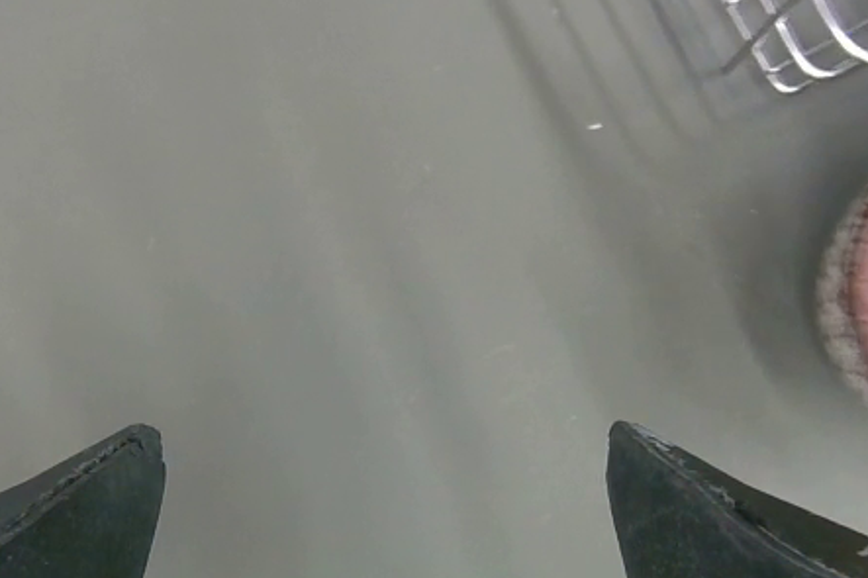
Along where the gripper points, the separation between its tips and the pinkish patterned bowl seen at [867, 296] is 0.08 m.
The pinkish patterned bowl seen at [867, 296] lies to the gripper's right.
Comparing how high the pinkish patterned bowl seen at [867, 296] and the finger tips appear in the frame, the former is higher.
